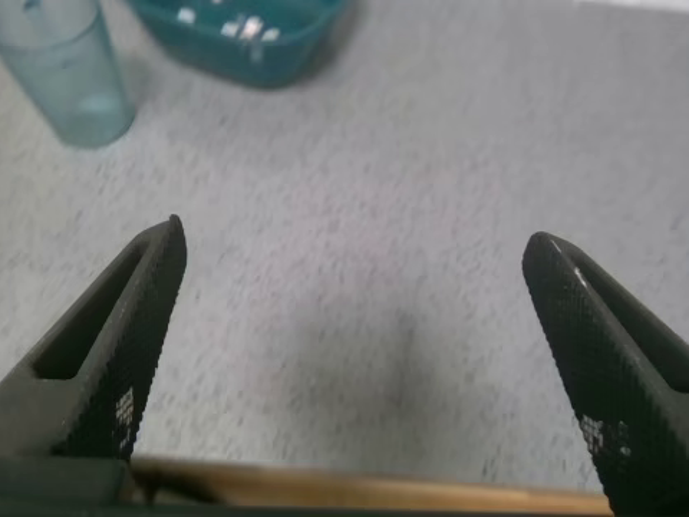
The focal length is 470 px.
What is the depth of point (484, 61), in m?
0.500
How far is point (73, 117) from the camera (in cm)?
38.1
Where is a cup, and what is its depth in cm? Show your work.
Pixel: (61, 65)
Edges: (17, 82), (113, 51)
Apparent size = √((113 - 17)² + (82 - 51)²) = 101 px
True size ≈ 7.4 cm
Distance = focal length × true size / apparent size = 470 × 7.4 / 101 = 34.4 cm
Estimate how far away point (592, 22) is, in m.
0.543
